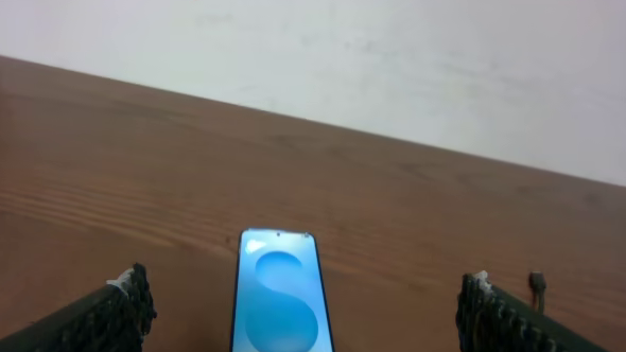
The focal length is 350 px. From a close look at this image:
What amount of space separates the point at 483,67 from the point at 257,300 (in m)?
0.504

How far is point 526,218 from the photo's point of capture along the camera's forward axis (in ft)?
1.606

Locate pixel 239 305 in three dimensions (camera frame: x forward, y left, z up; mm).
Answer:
(267, 58, -101)

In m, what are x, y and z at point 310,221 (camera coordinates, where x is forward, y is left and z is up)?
(0.385, 0.003, -0.050)

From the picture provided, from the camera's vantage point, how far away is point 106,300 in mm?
81

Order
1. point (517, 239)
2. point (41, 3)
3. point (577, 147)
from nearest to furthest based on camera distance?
1. point (517, 239)
2. point (41, 3)
3. point (577, 147)

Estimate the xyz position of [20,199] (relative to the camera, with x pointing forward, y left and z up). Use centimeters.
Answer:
(32.1, 27.8, -2.3)

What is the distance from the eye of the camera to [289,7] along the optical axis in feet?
1.695

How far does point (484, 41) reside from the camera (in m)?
0.534

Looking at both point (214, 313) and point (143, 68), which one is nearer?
point (214, 313)

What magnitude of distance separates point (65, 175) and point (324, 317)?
30.9cm

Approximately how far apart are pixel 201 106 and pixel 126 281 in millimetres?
517

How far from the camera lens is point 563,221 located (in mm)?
507

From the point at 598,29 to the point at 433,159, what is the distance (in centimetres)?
30.7

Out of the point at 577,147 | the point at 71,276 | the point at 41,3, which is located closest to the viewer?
the point at 71,276

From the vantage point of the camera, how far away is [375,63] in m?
0.555

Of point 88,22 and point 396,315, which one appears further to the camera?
point 88,22

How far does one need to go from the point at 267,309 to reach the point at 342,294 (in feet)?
0.238

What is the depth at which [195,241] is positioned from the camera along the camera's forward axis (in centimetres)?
32.4

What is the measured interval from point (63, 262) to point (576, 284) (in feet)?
1.695

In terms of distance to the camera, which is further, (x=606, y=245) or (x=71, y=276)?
(x=606, y=245)

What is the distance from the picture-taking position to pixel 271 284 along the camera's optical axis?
0.290 metres

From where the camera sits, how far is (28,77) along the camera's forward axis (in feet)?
1.738
